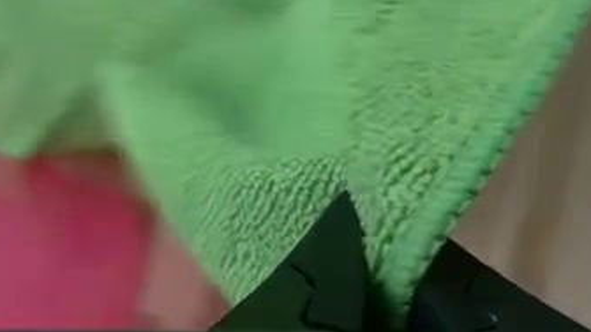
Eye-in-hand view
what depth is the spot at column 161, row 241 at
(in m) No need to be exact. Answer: 0.23 m
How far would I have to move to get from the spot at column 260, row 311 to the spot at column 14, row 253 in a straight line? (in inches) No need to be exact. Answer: 8 in
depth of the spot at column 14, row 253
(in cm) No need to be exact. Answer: 25 cm
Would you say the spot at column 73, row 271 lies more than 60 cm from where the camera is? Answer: no
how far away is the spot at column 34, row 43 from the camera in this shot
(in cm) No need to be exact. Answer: 23 cm
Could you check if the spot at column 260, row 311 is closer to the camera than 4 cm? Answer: no
